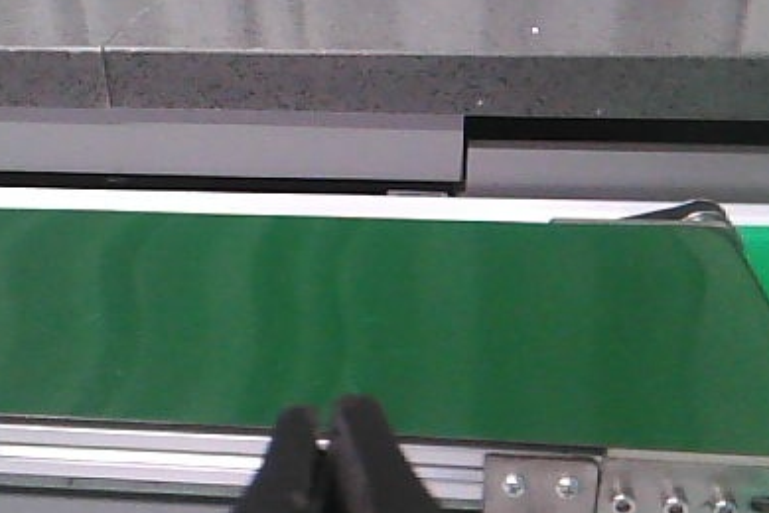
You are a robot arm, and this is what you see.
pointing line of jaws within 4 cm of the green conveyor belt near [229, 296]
Nope.

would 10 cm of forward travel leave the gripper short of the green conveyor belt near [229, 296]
Yep.

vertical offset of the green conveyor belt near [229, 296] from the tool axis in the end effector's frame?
Down by 9.0 cm.

